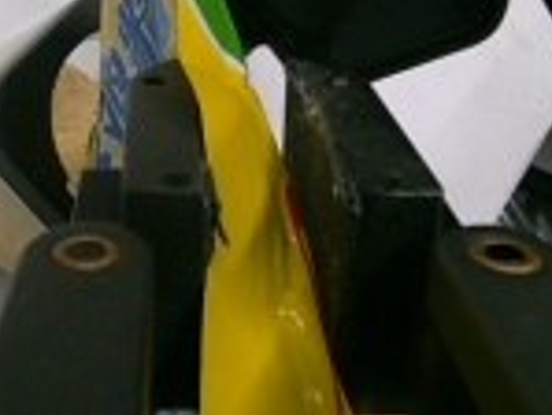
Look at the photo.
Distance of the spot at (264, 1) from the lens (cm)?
23.4 cm
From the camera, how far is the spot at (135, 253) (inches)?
2.9 in
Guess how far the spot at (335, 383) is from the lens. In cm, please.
9.2 cm
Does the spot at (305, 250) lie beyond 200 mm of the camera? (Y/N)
N
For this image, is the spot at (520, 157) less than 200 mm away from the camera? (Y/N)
N
